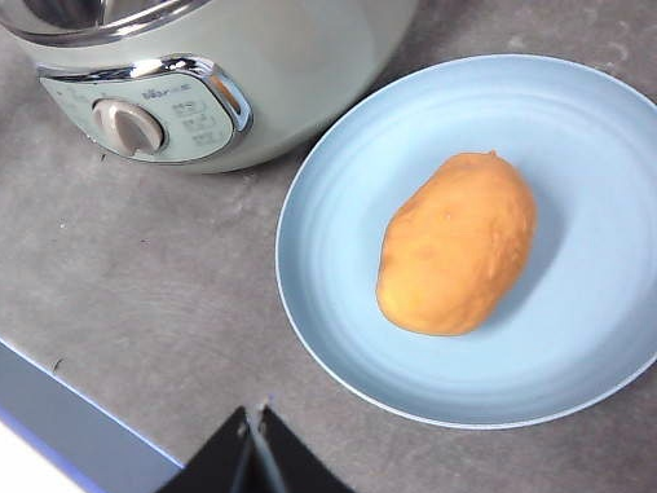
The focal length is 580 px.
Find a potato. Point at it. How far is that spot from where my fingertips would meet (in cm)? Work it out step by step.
Where the fingertips would meet: pixel (252, 421), depth: about 13.4 cm
Potato: pixel (457, 242), depth: about 25.5 cm
Forward = object depth - fingertip depth = 25.5 - 13.4 = 12.1 cm
Right of the fingertips: about 8.9 cm
Down from the fingertips: about -5.5 cm
Total distance = sqrt(forward^2 + right^2 + down^2) = sqrt(12.1^2 + 8.9^2 + (-5.5)^2) = 16.0 cm
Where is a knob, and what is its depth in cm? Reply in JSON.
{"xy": [132, 130], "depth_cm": 31.3}
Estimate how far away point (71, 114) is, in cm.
33.8
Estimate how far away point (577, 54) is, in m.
0.325
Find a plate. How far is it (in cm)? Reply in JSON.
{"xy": [569, 337], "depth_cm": 27.5}
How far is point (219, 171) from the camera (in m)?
0.364
